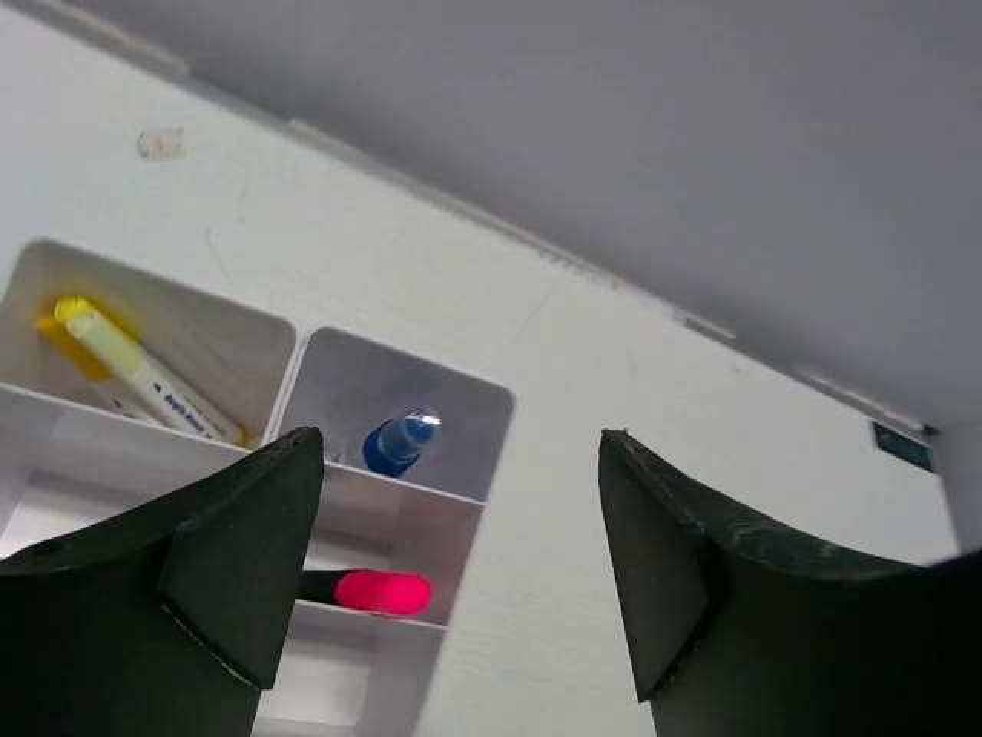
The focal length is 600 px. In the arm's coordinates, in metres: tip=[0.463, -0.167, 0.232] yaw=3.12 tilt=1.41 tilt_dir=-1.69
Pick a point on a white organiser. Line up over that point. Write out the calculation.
White organiser: at (494, 412)
Going straight down, the gripper lands at: (267, 577)
Gap right in the picture ~ 0.063 m
Gap up in the picture ~ 0.058 m
Picture right, in the arm's axes = (cos(yaw), sin(yaw)) = (cos(3.12), sin(3.12)) = (-1.000, 0.022)
Picture up, in the arm's axes = (-sin(yaw), cos(yaw)) = (-0.022, -1.000)
Move = gap right * picture right + gap up * picture up = 0.063 * (-1.000, 0.022) + 0.058 * (-0.022, -1.000) = (-0.064, -0.057) m
New position = tip + move = (0.463, -0.167) + (-0.064, -0.057) = (0.399, -0.224) m
Length of the move = sqrt((-0.064)**2 + (-0.057)**2) = 0.086 m
Already lined up (within 0.02 m)? 0.086 >= 0.02, so no
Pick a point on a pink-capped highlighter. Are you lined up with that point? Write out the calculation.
Pink-capped highlighter: at (376, 590)
Going straight down, the gripper lands at: (267, 577)
Gap right in the picture ~ 0.025 m
Gap up in the picture ~ -0.017 m
Picture right, in the arm's axes = (cos(yaw), sin(yaw)) = (cos(3.12), sin(3.12)) = (-1.000, 0.022)
Picture up, in the arm's axes = (-sin(yaw), cos(yaw)) = (-0.022, -1.000)
Move = gap right * picture right + gap up * picture up = 0.025 * (-1.000, 0.022) + (-0.017) * (-0.022, -1.000) = (-0.025, 0.018) m
New position = tip + move = (0.463, -0.167) + (-0.025, 0.018) = (0.438, -0.149) m
Length of the move = sqrt((-0.025)**2 + 0.018**2) = 0.031 m
Lined up (within 0.02 m)? 0.031 >= 0.02, so no
